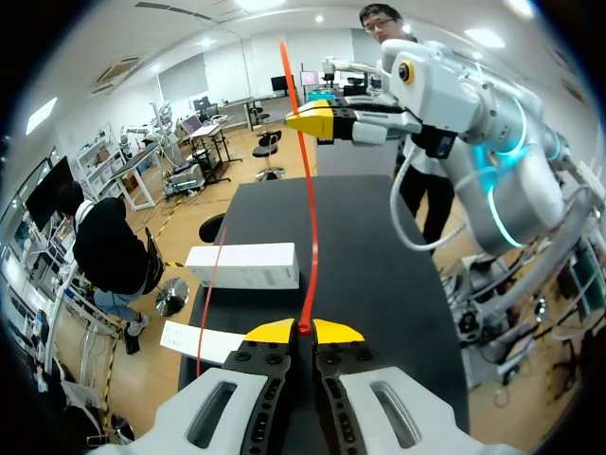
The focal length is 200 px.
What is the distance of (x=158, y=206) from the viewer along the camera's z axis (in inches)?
91.83

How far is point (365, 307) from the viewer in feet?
1.453

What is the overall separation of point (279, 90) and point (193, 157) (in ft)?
8.614

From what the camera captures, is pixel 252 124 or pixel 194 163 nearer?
pixel 194 163

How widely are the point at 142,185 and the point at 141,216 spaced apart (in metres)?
0.480

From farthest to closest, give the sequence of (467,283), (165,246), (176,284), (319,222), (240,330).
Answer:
1. (165,246)
2. (176,284)
3. (467,283)
4. (319,222)
5. (240,330)

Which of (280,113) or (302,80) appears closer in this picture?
(302,80)

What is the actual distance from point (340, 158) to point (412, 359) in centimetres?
176.7

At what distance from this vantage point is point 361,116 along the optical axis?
6.15 inches

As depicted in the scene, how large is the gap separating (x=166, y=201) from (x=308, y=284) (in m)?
2.868

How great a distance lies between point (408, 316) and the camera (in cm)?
41.0

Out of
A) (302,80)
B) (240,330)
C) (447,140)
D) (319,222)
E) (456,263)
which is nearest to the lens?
(447,140)

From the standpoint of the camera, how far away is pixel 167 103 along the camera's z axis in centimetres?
207.3

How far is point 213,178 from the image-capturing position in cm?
262.7

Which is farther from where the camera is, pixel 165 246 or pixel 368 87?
pixel 368 87

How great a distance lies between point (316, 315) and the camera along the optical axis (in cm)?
44.5

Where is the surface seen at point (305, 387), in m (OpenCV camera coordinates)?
(-0.004, 0.311, 0.323)

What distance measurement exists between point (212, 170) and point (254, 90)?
3.049m

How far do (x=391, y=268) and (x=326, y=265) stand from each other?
0.596ft

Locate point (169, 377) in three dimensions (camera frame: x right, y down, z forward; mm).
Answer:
(-972, 1007, 878)

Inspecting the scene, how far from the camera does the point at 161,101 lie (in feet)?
11.739

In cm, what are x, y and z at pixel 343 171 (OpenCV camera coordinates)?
(35.4, -62.6, 189.0)

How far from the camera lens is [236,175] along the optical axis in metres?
2.641
